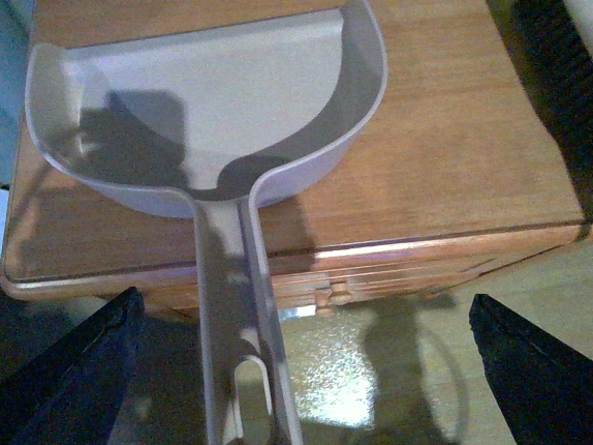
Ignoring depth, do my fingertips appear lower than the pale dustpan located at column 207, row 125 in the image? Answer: yes
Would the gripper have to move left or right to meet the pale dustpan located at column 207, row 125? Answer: left
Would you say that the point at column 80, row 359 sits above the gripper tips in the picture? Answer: no
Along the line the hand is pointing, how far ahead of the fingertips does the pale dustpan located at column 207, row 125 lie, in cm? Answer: 20.8
